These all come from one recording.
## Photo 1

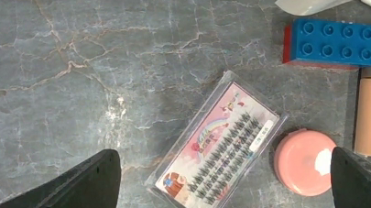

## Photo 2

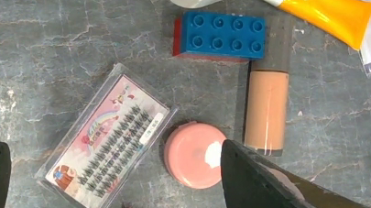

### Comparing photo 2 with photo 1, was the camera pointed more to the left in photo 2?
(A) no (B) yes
A

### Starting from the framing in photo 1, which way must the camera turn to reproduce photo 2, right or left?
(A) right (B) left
A

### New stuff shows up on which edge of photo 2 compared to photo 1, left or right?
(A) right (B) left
A

